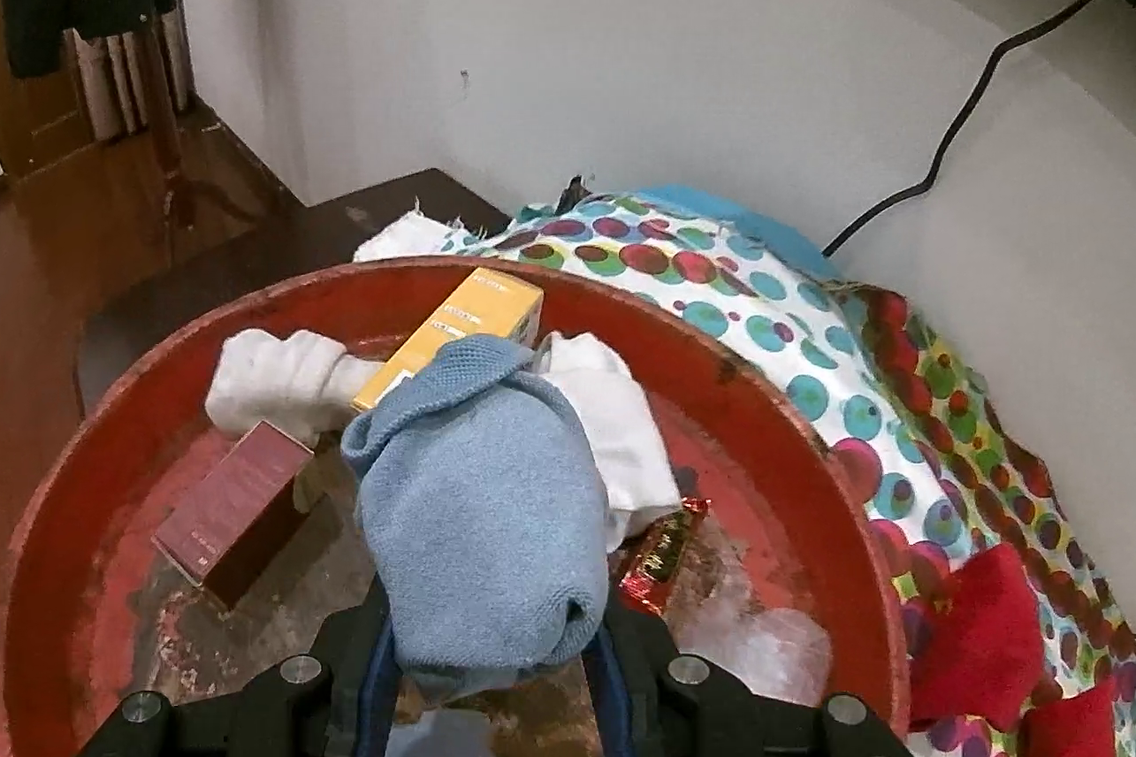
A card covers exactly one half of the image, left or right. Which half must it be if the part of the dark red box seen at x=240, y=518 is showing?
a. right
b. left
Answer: a
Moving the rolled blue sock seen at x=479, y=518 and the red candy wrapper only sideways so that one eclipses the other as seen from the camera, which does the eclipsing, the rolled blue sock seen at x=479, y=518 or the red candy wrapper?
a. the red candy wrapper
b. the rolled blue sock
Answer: b
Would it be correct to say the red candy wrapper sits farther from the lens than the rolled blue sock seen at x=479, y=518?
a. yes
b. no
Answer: a
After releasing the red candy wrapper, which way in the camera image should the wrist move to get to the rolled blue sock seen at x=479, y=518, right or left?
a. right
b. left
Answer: b
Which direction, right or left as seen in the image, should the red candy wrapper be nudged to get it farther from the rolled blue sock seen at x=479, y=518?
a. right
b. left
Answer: a
